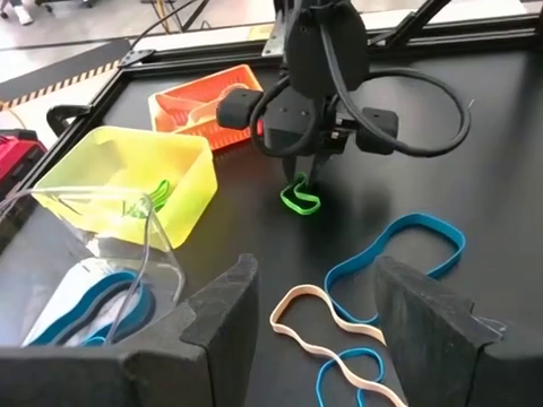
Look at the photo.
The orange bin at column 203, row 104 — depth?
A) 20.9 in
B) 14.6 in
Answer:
A
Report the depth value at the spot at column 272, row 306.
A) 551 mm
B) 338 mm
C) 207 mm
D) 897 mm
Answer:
B
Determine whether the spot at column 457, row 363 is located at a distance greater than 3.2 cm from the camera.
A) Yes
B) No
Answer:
A
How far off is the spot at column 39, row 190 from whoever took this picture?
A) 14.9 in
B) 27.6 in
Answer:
A
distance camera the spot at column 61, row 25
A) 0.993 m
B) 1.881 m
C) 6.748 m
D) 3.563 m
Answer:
D
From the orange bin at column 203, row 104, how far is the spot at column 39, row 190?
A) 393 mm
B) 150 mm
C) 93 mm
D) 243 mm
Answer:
D
